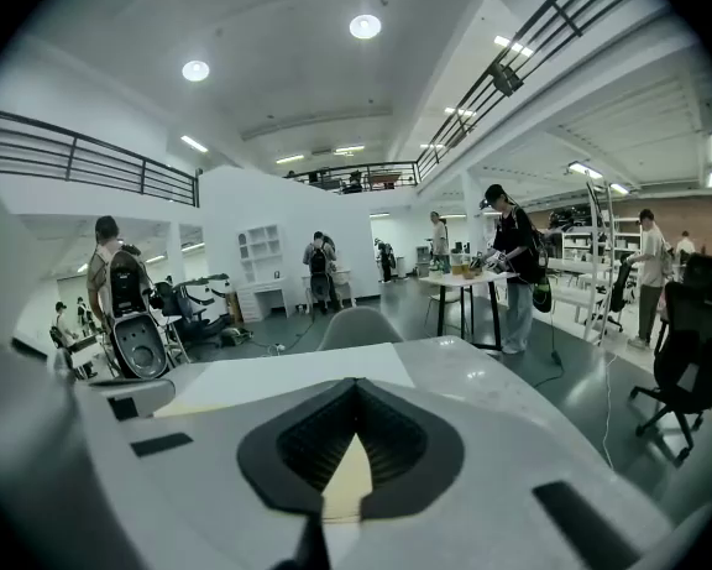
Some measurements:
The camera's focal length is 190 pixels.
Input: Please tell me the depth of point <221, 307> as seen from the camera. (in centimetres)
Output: Approximately 325.3 centimetres
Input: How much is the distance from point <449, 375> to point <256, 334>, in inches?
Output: Approximately 120.7 inches
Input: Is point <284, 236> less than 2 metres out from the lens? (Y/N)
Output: N
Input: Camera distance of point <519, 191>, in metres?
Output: Approximately 2.953 metres
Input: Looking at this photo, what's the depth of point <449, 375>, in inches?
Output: Approximately 17.1 inches
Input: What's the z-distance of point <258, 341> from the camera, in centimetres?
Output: Approximately 249.4 centimetres
